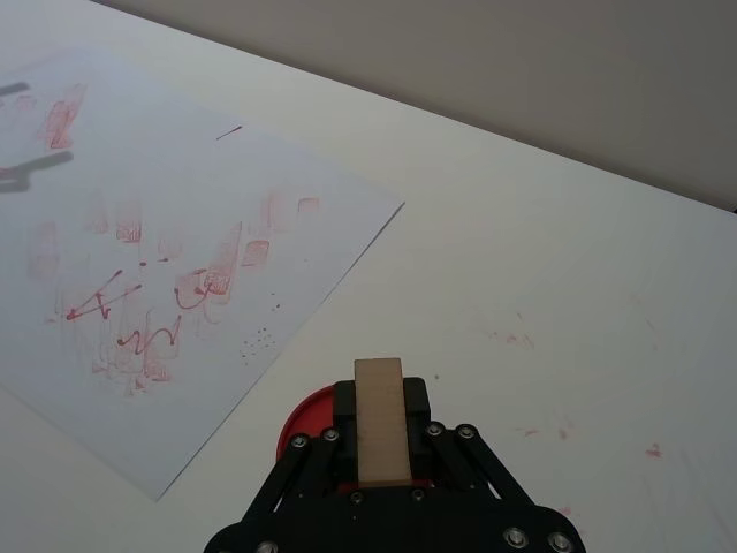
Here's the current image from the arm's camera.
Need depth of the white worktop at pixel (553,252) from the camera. 28.4 cm
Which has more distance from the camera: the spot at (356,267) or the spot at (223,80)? the spot at (223,80)
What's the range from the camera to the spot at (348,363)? 21.8 cm
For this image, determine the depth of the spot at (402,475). 13.8 cm
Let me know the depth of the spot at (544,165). 33.2 cm
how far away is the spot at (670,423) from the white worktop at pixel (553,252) 11.3 cm
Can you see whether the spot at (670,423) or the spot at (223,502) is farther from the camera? the spot at (670,423)
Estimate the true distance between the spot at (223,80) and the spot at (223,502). 30.2 cm
